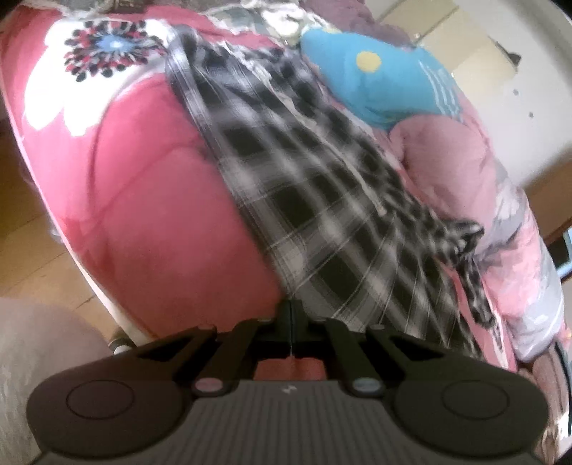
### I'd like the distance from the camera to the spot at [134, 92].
163 millimeters

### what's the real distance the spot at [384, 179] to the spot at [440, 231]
202 millimeters

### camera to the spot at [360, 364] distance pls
69 millimeters

